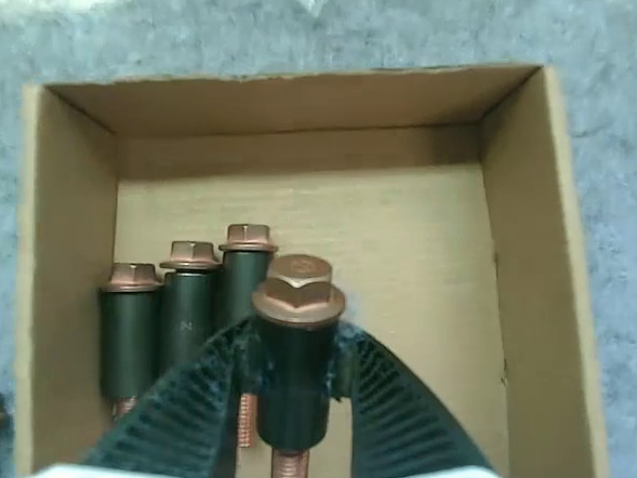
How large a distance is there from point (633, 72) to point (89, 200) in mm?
217

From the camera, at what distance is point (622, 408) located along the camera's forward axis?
0.185 metres

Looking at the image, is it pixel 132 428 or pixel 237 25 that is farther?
pixel 237 25

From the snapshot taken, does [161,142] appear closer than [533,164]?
No

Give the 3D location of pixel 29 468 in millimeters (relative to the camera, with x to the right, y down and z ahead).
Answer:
(-73, 58, 123)

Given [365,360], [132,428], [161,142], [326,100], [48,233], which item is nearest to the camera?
[132,428]

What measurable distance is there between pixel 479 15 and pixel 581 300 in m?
0.128

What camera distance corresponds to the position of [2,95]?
0.625 ft

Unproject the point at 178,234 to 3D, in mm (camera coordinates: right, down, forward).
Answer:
(-53, -2, 184)

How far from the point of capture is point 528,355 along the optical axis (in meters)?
0.164

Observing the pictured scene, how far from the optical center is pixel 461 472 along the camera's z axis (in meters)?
0.076

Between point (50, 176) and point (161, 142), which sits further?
point (161, 142)

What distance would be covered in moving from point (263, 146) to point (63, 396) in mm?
108

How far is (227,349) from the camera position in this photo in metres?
0.108

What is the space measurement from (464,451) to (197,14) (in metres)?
0.186

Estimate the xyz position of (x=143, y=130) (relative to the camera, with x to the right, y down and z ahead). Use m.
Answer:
(-0.063, -0.039, 0.178)

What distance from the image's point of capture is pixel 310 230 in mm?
186

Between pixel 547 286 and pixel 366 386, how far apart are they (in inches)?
3.15

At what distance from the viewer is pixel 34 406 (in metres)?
0.126

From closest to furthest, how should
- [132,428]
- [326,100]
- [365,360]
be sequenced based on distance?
[132,428], [365,360], [326,100]

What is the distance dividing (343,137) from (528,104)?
0.067 m

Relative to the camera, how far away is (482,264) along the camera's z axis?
0.186 m

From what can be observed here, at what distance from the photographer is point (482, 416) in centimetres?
18.0
